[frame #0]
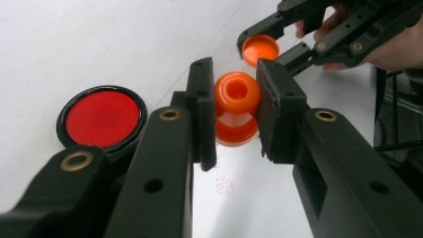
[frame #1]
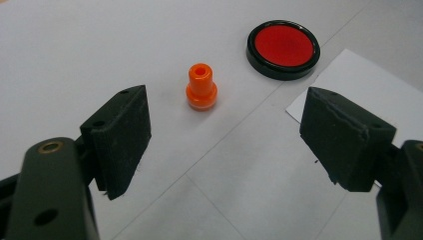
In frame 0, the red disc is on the left.
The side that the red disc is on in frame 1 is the right.
